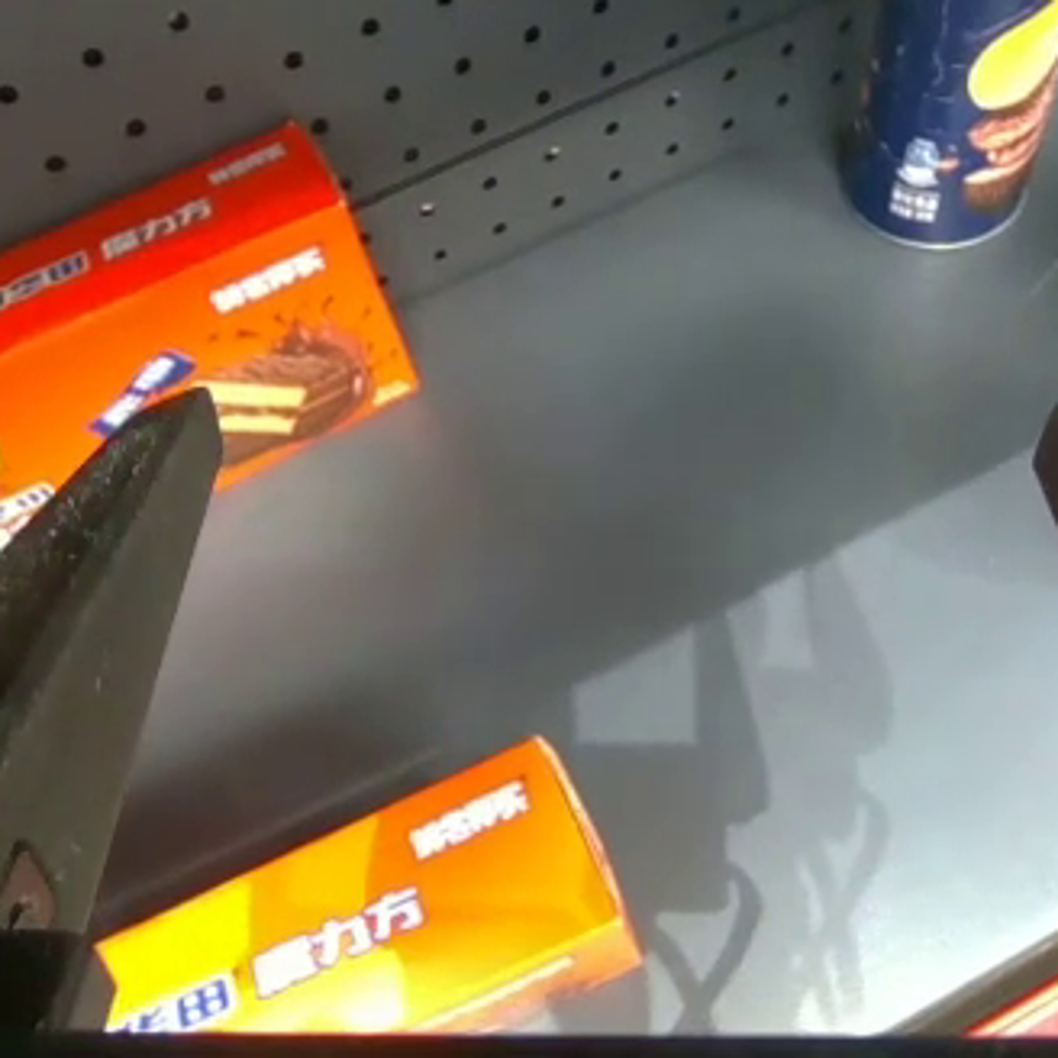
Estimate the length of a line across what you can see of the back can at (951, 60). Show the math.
Physical span ≈ 5.6 cm
Opposite edges: (875, 43), (1055, 83)
Span in the image = sqrt((1055 - 875)^2 + (83 - 43)^2) = 184 px
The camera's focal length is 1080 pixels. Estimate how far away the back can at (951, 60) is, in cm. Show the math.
Distance from the camera = focal length * physical span / span in the image = 1080 * 5.6 / 184 = 32.9 cm
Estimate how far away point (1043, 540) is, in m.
0.335
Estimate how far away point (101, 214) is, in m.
0.312
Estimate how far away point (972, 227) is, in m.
0.383
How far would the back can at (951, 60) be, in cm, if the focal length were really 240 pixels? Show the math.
Distance from the camera = focal length * physical span / span in the image = 240 * 5.6 / 184 = 7.3 cm
